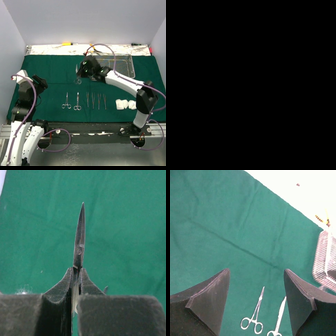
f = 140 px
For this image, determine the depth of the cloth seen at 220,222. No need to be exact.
about 417 millimeters
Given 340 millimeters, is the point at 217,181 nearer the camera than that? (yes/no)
no
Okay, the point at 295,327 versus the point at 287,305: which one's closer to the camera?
the point at 295,327
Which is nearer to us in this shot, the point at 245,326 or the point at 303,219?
the point at 245,326
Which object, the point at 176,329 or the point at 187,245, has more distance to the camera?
the point at 187,245
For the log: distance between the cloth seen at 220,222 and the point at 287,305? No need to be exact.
about 334 millimeters
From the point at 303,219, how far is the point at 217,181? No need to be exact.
about 370 millimeters
